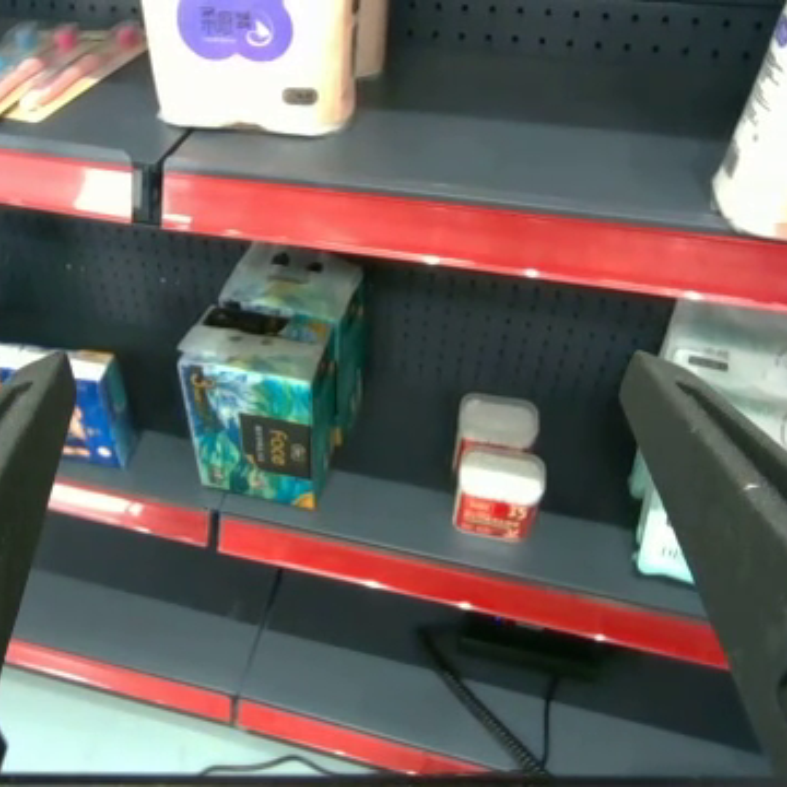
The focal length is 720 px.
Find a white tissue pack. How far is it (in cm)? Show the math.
Location: (252, 57)
Edge pixels: (154, 67), (355, 67)
Apparent span = 355 - 154 = 201 px
Physical span ≈ 14.9 cm
Depth = focal length × physical span / apparent span = 720 × 14.9 / 201 = 53.4 cm
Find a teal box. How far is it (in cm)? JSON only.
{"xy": [252, 361], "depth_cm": 65.6}
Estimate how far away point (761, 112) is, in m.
0.406
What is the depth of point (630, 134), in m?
0.532
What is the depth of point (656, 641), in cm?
67.5
